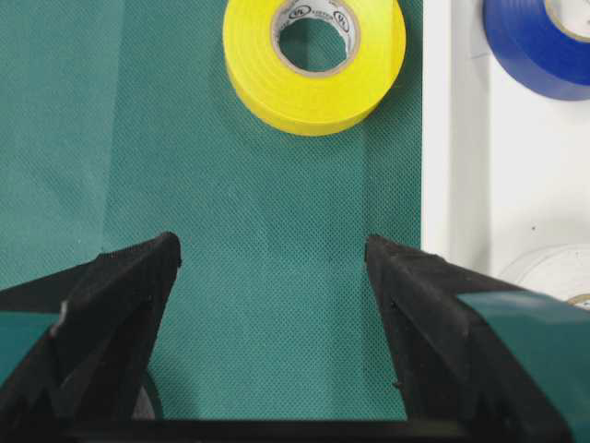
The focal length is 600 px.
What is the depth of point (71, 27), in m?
0.254
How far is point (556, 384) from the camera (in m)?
0.078
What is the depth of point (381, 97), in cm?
24.1
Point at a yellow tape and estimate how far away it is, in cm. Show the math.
Location: (300, 101)
Opposite edges: (227, 67), (400, 67)
Apparent span = 400 - 227 = 173 px
Physical span ≈ 7.0 cm
Depth = focal length * physical span / apparent span = 600 * 7.0 / 173 = 24.3 cm
